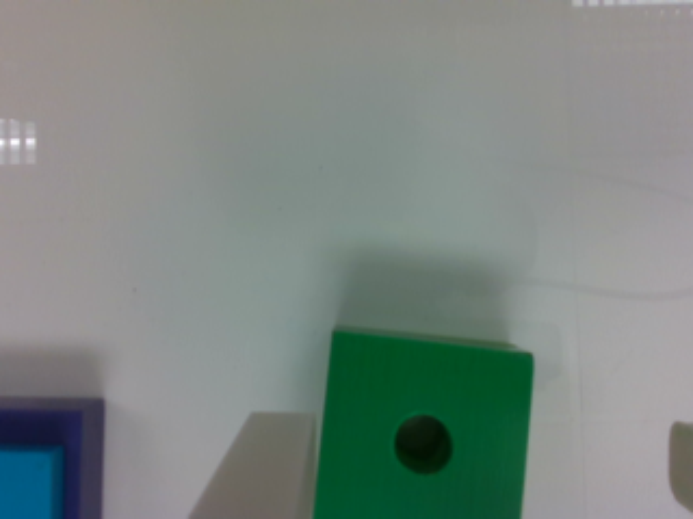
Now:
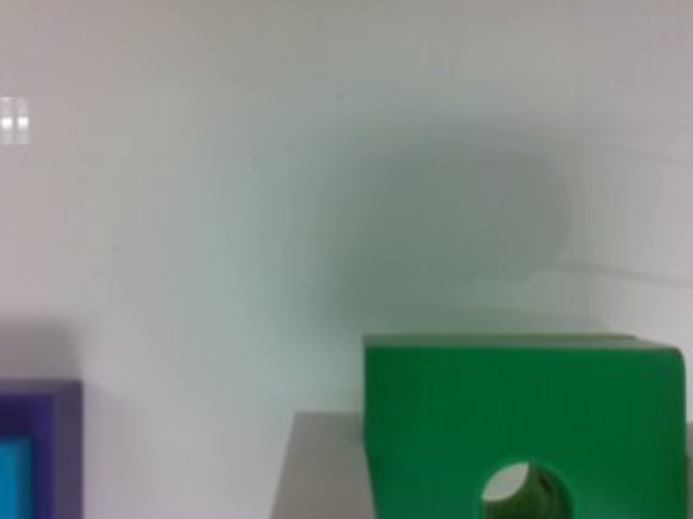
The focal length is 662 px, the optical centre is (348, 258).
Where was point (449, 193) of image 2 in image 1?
[413, 243]
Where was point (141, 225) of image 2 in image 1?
[156, 269]
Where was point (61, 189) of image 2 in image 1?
[89, 238]
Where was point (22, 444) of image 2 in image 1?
[56, 452]
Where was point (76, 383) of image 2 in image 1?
[100, 401]
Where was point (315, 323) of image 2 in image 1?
[300, 351]
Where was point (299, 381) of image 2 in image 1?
[287, 401]
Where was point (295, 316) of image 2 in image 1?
[284, 346]
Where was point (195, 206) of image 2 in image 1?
[201, 253]
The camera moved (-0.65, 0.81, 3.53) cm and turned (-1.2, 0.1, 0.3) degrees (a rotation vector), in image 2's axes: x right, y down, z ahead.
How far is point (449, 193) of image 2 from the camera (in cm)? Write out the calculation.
Same point in image 1: (413, 243)
Lens distortion: small
Without the rotation = (413, 243) rotated by (1.2, -0.1, -0.3) degrees = (412, 229)
Parallax in x = 412 - 449 = -37 px
Pixels from centre = 412 - 348 = 64 px
Depth = (focal length × move right - pixels from centre × move ahead) / parallax = (662 × (-0.65) - 64 × 3.53) / (-37) = (-430.3 - 225.92) / (-37) = -656.22 / (-37) = 17.7 cm
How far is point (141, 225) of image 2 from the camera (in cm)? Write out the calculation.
Same point in image 1: (156, 269)
Lens distortion: small
Without the rotation = (156, 269) rotated by (1.2, -0.1, -0.3) degrees = (155, 256)
Parallax in y = 256 - 225 = 31 px
Pixels from centre = 256 - 258 = -2 px
Depth = (focal length × move down - pixels from centre × move ahead) / parallax = (662 × 0.81 - (-2) × 3.53) / 31 = (536.22 - (-7.06)) / 31 = 543.28 / 31 = 17.5 cm
